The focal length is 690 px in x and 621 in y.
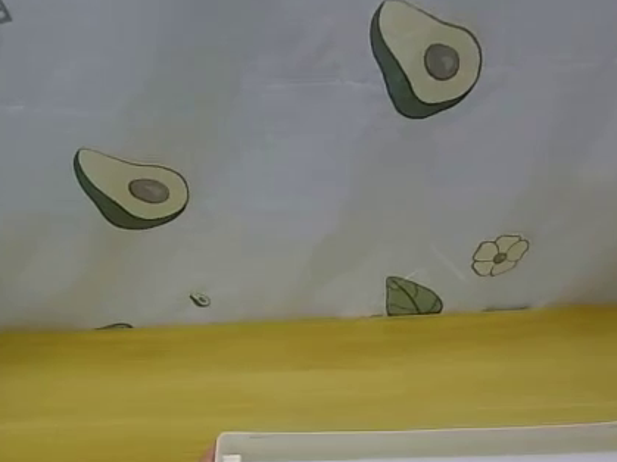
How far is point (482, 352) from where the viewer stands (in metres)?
0.637

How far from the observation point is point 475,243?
2.180 ft

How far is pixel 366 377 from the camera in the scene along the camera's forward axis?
617 millimetres

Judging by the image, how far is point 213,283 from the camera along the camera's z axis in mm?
702

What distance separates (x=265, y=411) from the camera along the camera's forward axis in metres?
0.595

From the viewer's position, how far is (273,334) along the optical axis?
0.691m

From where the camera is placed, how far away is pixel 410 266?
686 mm

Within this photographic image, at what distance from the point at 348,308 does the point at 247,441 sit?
0.786 ft

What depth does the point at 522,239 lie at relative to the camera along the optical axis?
662 millimetres

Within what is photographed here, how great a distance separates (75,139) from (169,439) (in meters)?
0.299

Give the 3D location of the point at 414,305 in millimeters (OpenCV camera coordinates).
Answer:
(111, 86, 712)

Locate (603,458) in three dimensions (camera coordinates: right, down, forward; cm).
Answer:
(21.6, 18.3, 47.7)

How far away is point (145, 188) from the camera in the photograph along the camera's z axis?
61.9 centimetres

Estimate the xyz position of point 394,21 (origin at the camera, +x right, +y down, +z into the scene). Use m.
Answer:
(0.063, -0.167, 0.542)

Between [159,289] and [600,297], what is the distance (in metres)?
0.450
